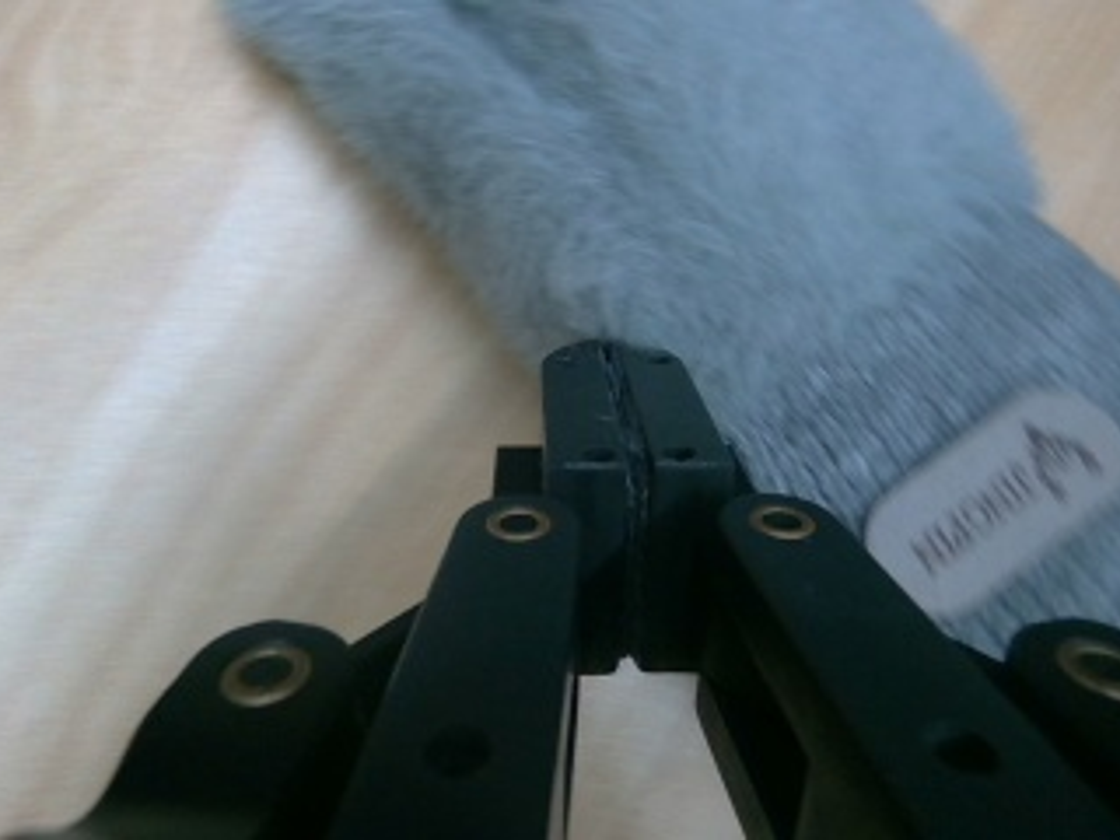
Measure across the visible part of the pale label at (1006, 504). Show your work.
Actual size ≈ 2.3 cm
Edges: (956, 438), (1043, 552)
Size in pixels = √((1043 - 956)² + (552 - 438)²) = 143 px
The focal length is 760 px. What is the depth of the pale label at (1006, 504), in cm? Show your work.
Depth = focal length · actual size / size in pixels = 760 · 2.3 / 143 = 12.2 cm
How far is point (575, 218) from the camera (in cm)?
11.4
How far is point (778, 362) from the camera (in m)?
0.125
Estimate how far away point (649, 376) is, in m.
0.104
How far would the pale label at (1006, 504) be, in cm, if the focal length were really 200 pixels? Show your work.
Depth = focal length · actual size / size in pixels = 200 · 2.3 / 143 = 3.2 cm
